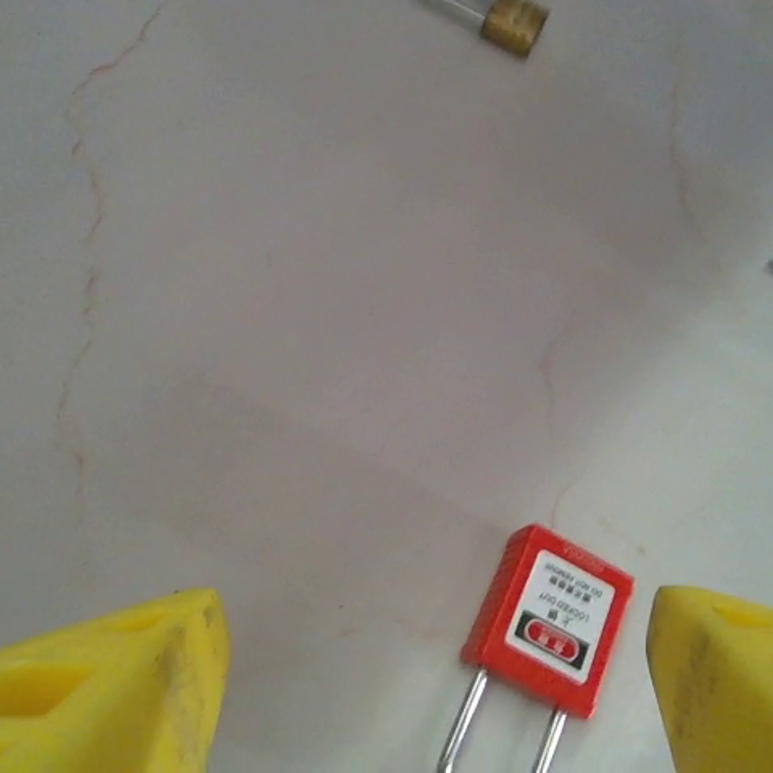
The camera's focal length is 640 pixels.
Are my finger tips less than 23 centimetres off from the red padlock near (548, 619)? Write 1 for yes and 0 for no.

1

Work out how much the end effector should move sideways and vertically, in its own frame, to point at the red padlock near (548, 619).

right: 3.4 centimetres, then down: 7.2 centimetres

